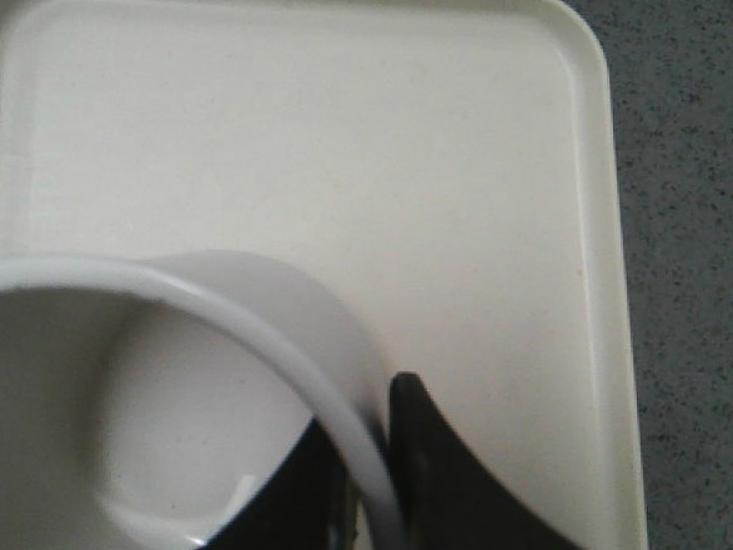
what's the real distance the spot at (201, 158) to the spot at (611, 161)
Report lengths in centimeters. approximately 14.6cm
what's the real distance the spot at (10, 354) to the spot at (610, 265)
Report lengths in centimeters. approximately 18.8cm
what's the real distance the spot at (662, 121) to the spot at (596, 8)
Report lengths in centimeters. approximately 5.3cm
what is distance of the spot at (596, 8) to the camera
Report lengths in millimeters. approximately 245mm
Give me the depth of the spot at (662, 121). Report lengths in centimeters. approximately 24.4cm
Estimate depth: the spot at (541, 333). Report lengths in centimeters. approximately 22.3cm
